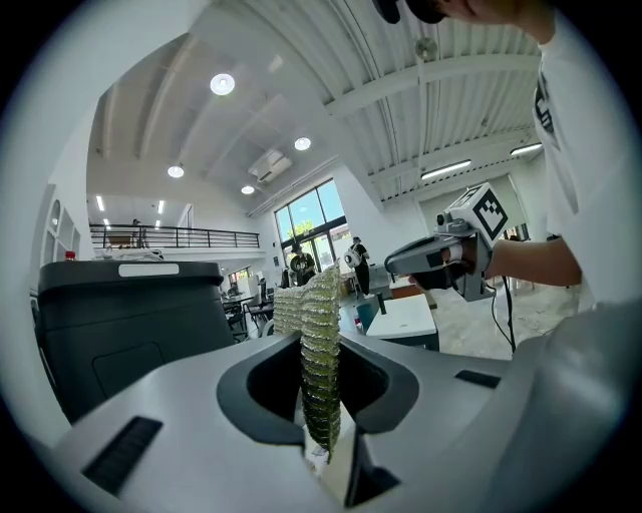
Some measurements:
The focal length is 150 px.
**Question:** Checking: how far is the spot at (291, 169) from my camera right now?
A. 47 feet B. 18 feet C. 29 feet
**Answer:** B

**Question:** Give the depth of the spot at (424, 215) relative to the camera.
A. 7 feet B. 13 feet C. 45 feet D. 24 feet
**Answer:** B

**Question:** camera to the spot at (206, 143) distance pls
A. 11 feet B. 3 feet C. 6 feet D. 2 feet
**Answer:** A

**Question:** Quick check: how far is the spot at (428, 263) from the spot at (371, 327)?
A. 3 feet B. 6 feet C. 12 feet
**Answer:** A

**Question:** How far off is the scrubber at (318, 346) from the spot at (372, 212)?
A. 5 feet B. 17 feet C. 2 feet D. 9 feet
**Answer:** B

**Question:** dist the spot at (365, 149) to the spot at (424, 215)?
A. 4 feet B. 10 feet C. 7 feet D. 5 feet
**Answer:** B

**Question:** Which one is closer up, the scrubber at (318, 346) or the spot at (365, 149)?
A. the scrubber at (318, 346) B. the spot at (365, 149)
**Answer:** A

